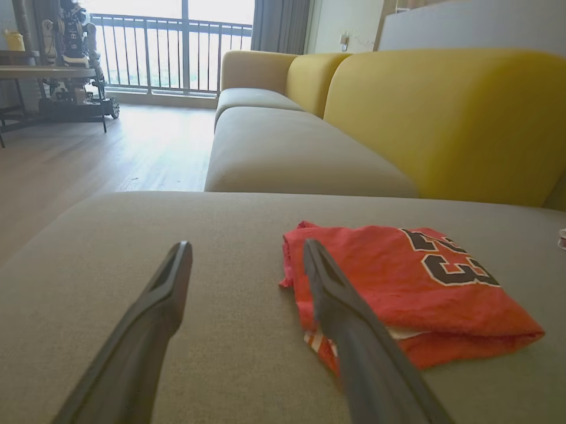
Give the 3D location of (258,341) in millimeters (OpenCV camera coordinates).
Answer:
(-22, 114, 255)

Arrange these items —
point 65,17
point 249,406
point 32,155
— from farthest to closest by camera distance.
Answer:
point 65,17 → point 32,155 → point 249,406

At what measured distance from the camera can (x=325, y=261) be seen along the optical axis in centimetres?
9.5

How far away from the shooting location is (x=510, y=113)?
27.71 inches

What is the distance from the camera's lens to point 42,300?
0.849 feet

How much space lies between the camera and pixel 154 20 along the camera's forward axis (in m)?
3.30

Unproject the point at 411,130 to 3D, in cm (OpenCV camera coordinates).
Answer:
(38.9, -25.0, 92.5)

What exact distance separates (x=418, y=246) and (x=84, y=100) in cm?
311.0

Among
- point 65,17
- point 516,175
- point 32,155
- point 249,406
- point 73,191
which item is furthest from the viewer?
point 65,17

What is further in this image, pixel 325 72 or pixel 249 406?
pixel 325 72

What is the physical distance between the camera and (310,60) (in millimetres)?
2063

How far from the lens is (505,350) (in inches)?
10.97

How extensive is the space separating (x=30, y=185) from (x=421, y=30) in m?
2.06

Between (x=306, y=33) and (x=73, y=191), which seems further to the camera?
(x=306, y=33)

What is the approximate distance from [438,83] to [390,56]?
39.3 cm

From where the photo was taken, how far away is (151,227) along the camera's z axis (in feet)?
1.27

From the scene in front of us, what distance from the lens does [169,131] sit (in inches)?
94.57

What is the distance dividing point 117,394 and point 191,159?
75.76 inches

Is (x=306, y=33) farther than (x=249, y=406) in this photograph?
Yes

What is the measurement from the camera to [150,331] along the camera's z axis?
6.6 centimetres

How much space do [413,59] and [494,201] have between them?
52.2 cm

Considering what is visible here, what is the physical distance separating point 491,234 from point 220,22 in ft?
13.27

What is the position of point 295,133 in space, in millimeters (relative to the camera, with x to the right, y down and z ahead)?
(45, -291, 1075)
